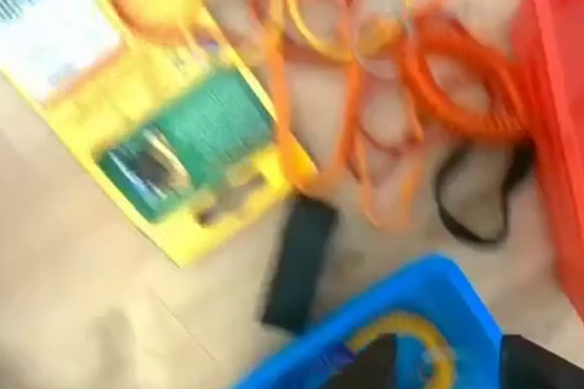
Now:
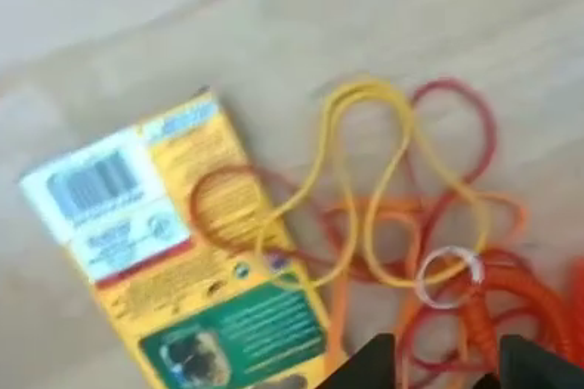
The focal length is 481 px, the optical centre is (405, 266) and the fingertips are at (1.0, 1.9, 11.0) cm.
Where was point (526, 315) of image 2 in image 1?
[474, 82]
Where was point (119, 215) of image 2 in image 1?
[45, 22]
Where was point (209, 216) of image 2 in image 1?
[136, 13]
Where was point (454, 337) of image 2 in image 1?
[405, 114]
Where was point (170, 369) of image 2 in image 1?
[131, 181]
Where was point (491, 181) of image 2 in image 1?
out of view
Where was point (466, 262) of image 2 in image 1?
[401, 26]
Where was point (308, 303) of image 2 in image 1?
[248, 89]
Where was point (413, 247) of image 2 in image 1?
[342, 13]
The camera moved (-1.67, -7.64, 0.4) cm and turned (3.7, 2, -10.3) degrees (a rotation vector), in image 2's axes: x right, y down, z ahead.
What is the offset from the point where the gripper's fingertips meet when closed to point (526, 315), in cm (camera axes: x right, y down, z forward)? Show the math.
Match in image 1: (474, 82)
Lens distortion: small
Without the rotation = (474, 82) rotated by (-3.7, -2, 10.3) degrees = (484, 131)
Parallax in y = 131 - 315 = -184 px
Pixels from centre = 131 - 266 = -135 px
Depth = (focal length × move down - pixels from centre × move ahead) / parallax = (481 × (-7.64) - (-135) × 0.4) / (-184) = (-3674.84 - (-54)) / (-184) = -3620.84 / (-184) = 19.7 cm
Right of the camera = (x - centre x) × depth / focal length = (526 - 405) × 19.7 / 481 = 5.0 cm
Down from the camera = (y - centre y) × depth / focal length = (315 - 266) × 19.7 / 481 = 2.0 cm
From the fingertips = (right, down, depth) - fingertips = (5.0, 2.0, 19.7) - (1.0, 1.9, 11.0) = (4.0, 0.1, 8.7) cm
Between the fingers? no
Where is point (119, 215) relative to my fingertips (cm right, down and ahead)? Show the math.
Match in image 1: (45, 22)
Lens distortion: small
Without the rotation = (45, 22) rotated by (-3.7, -2, 10.3) degrees = (78, -6)
Parallax in y = -6 - 215 = -221 px
Pixels from centre = -6 - 266 = -272 px
Depth = (focal length × move down - pixels from centre × move ahead) / parallax = (481 × (-7.64) - (-272) × 0.4) / (-221) = (-3674.84 - (-108.8)) / (-221) = -3566.04 / (-221) = 16.1 cm
Right of the camera = (x - centre x) × depth / focal length = (119 - 405) × 16.1 / 481 = -9.6 cm
Down from the camera = (y - centre y) × depth / focal length = (215 - 266) × 16.1 / 481 = -1.7 cm
From the fingertips = (right, down, depth) - fingertips = (-9.6, -1.7, 16.1) - (1.0, 1.9, 11.0) = (-10.6, -3.6, 5.1) cm
Between the fingers? no
